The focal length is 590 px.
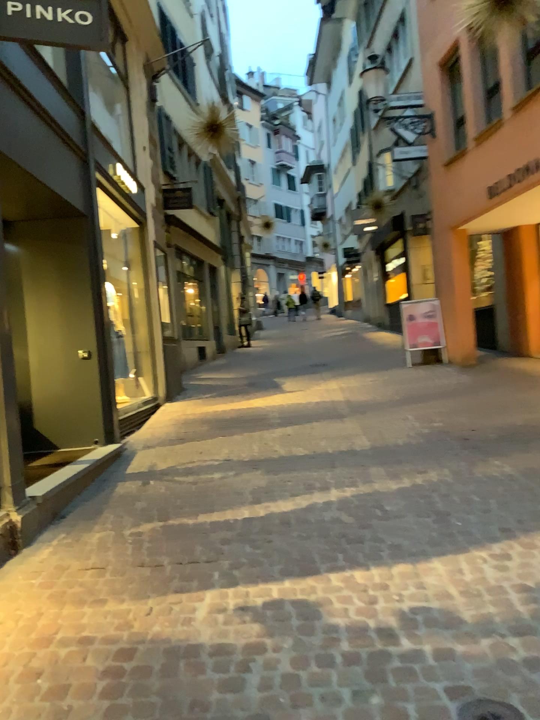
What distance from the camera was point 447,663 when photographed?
210 centimetres

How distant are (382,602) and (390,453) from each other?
251cm

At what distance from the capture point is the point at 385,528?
337 cm

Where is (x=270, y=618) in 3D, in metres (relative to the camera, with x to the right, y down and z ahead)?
(0.01, 1.12, 2.49)

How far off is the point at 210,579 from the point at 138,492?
5.37ft

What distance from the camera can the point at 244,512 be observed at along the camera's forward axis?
384 centimetres

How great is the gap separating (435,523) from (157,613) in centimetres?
164

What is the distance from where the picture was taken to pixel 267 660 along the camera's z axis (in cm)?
219

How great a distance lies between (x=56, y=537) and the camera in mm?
3570

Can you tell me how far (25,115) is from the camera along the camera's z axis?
4.25 m

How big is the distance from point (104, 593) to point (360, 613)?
1.21 m

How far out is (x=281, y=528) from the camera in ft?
11.5

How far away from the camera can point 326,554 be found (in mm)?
3102

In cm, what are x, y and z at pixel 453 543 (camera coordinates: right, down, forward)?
(96, 99, 309)

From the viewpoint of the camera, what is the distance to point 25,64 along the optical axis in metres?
4.30

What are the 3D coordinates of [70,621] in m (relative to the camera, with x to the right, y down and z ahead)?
(-0.86, 1.17, 2.57)

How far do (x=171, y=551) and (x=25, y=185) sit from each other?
3085 millimetres
